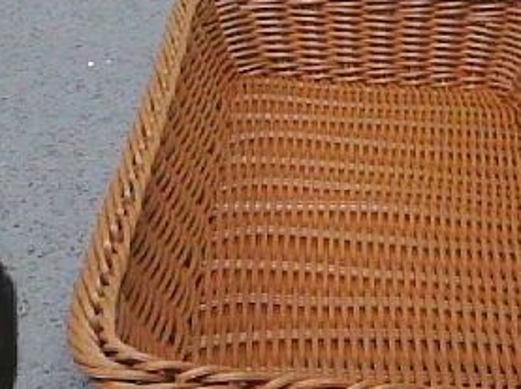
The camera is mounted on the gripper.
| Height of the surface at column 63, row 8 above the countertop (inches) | 0 |
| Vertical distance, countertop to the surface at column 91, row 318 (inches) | 3 |
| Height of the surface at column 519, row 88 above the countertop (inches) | 1 |
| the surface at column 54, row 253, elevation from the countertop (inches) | 0 |
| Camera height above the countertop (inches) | 11 |
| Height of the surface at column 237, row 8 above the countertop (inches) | 2 |
